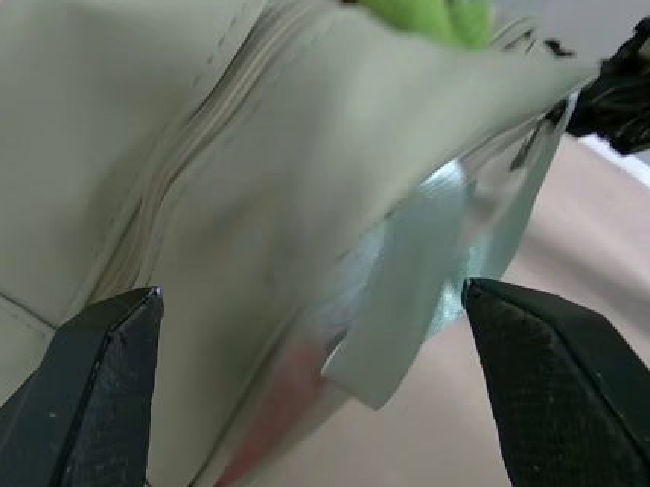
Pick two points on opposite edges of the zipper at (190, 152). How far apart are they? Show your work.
Actual span ≈ 7.2 cm
Edges: (94, 290), (297, 1)
Span in the image = √((297 - 94)² + (290 - 1)²) = 353 px
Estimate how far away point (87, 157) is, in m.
0.127
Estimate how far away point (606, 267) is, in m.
0.476
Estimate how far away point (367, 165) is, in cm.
10.3
